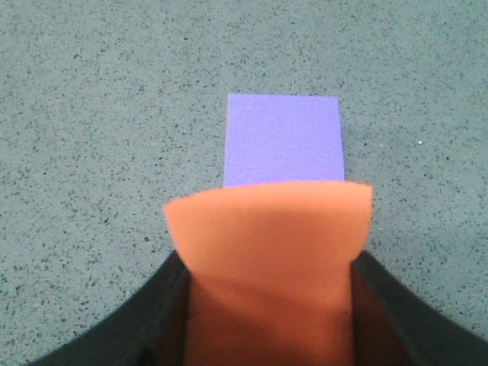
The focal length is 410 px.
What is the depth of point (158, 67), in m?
0.308
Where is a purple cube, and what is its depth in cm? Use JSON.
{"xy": [285, 139], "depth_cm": 21.4}
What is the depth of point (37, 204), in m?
0.256
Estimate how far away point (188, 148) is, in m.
0.278
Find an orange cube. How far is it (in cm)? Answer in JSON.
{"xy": [267, 278], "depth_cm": 10.4}
